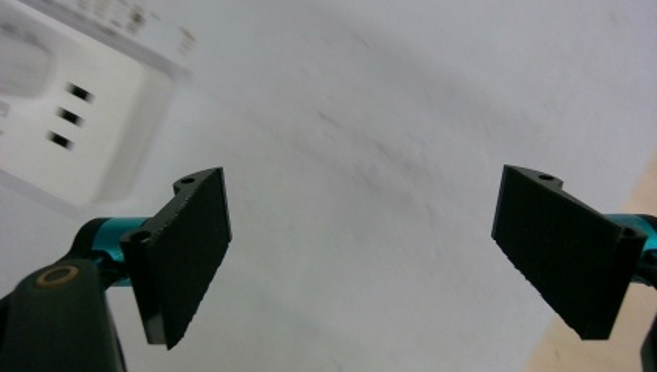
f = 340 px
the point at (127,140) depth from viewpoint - 19.8 cm
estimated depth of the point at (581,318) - 7.3 cm
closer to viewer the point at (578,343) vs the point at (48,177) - the point at (48,177)
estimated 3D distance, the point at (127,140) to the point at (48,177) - 4.3 cm
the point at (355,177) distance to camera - 20.1 cm
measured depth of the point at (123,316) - 21.4 cm
